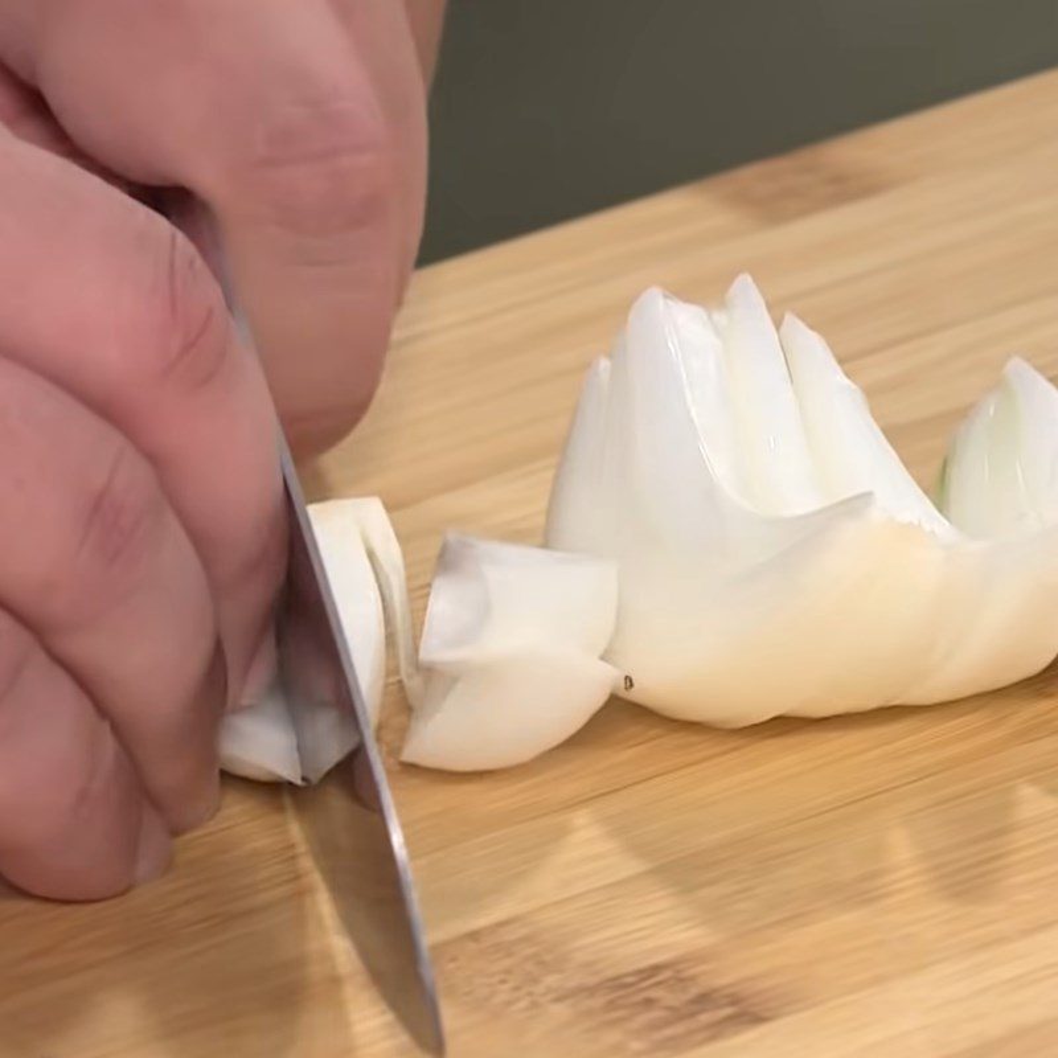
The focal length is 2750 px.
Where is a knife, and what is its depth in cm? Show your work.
Location: (352, 794)
Endpoints: (283, 445), (431, 1053)
Apparent span = sqrt((431 - 283)**2 + (1053 - 445)**2) = 626 px
Actual span ~ 6.8 cm
Depth = focal length * actual span / apparent span = 2750 * 6.8 / 626 = 29.9 cm
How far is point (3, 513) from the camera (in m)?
0.28
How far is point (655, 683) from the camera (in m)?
0.32
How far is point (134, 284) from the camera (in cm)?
28.7
